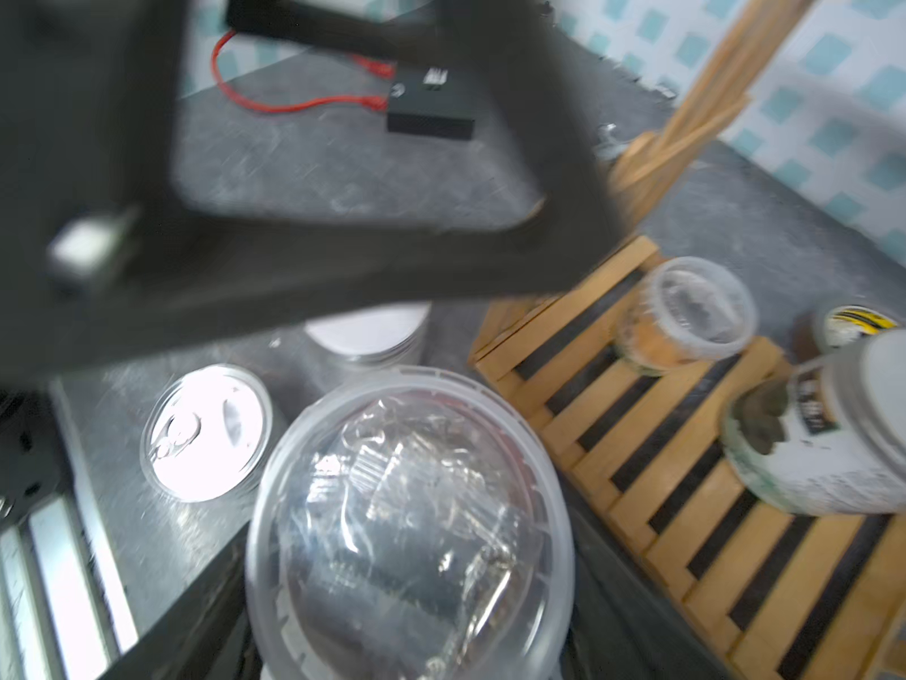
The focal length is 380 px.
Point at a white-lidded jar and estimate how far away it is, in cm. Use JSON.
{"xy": [841, 437], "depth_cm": 20.2}
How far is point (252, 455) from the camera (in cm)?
22.7
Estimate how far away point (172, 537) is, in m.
0.259
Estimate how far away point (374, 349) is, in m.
0.219
